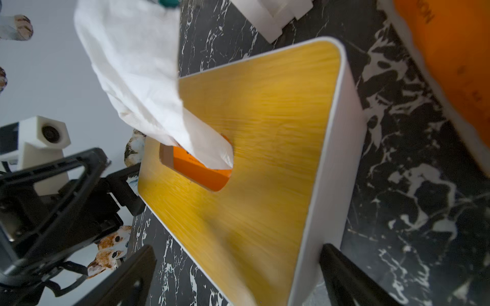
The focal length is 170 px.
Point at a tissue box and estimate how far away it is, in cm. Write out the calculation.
Position in the image: (279, 100)
Edges: (221, 290), (275, 50)
Size in the image = sqrt((275 - 221)**2 + (290 - 50)**2) = 246 px
Real size ~ 13.1 cm
Depth = focal length * real size / size in the image = 170 * 13.1 / 246 = 9.1 cm
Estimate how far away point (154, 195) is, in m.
0.181
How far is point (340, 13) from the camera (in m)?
0.168
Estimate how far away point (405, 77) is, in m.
0.128
